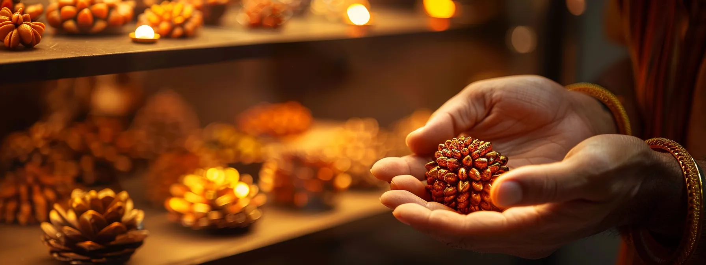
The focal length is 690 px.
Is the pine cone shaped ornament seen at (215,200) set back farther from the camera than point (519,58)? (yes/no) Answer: No.
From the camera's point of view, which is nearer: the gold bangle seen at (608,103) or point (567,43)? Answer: gold bangle seen at (608,103)
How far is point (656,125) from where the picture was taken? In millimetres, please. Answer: 418
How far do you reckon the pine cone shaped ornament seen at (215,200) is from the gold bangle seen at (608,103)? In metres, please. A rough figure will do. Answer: 0.26
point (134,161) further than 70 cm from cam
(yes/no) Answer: No.
